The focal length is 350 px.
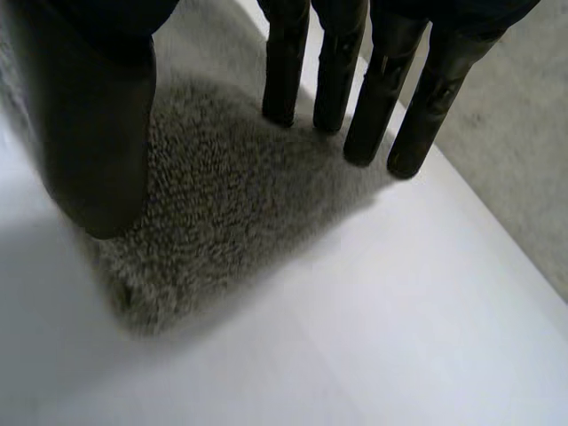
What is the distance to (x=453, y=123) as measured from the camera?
0.593m

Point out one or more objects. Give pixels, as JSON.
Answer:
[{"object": "towel", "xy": [232, 196]}]

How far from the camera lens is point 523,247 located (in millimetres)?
574

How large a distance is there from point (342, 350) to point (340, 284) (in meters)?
0.038

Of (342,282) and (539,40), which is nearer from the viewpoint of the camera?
(342,282)

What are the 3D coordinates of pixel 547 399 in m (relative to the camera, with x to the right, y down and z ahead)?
(0.220, 0.157, 0.287)

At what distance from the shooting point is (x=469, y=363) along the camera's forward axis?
24.2 cm

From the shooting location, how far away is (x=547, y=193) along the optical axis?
0.540 metres

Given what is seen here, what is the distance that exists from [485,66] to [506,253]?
11.67 inches

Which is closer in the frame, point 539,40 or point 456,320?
point 456,320

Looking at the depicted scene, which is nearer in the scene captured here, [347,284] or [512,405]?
[347,284]

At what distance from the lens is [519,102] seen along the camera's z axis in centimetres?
53.4

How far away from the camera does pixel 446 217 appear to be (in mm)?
391

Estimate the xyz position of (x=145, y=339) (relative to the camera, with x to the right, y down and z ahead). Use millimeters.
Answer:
(-46, 44, 119)

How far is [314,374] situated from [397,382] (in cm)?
5.9

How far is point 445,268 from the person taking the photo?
0.994ft

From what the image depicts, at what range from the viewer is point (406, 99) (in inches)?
24.47

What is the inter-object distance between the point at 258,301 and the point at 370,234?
0.404ft
